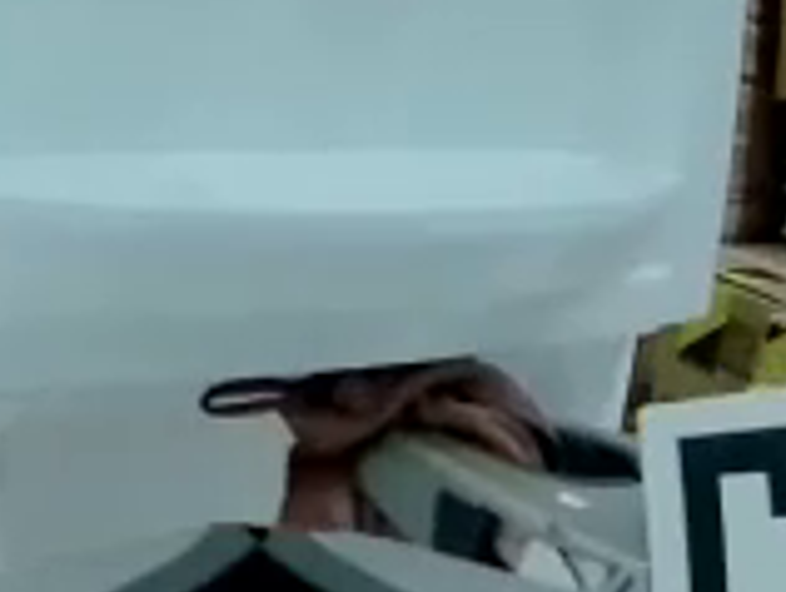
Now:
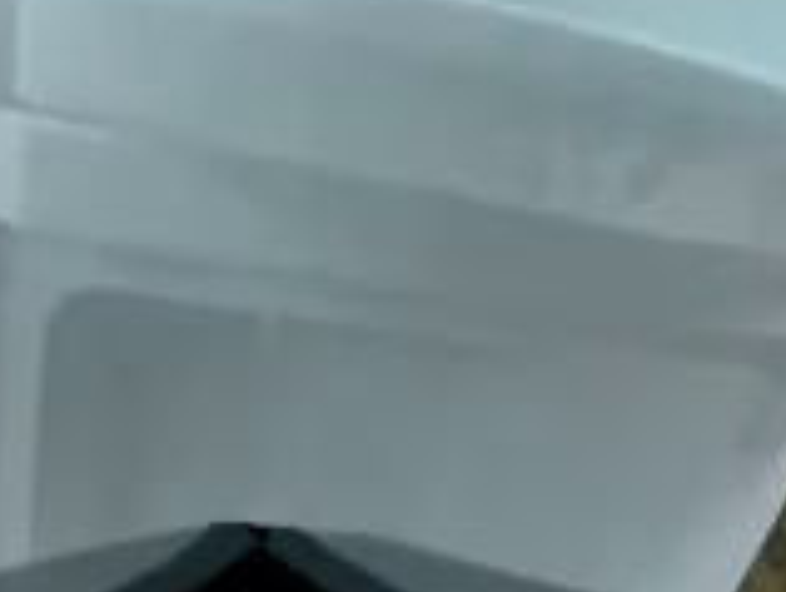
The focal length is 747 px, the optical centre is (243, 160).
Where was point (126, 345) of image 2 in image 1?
[61, 454]
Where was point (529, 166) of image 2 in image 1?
[311, 286]
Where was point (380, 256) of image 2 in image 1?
[226, 361]
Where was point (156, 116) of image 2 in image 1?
[50, 301]
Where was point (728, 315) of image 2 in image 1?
[499, 344]
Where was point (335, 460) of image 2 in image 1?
[242, 506]
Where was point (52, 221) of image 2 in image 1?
out of view
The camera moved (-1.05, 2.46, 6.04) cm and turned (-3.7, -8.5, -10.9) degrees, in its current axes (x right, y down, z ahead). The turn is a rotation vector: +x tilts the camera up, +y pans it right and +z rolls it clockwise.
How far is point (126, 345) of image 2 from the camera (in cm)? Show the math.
Same point in image 1: (61, 454)
Lens distortion: too large to triangulate
Depth by eye ≈ 19.6 cm
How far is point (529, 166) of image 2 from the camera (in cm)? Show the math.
Same point in image 1: (311, 286)
Lens distortion: too large to triangulate
Depth by eye ≈ 12.9 cm
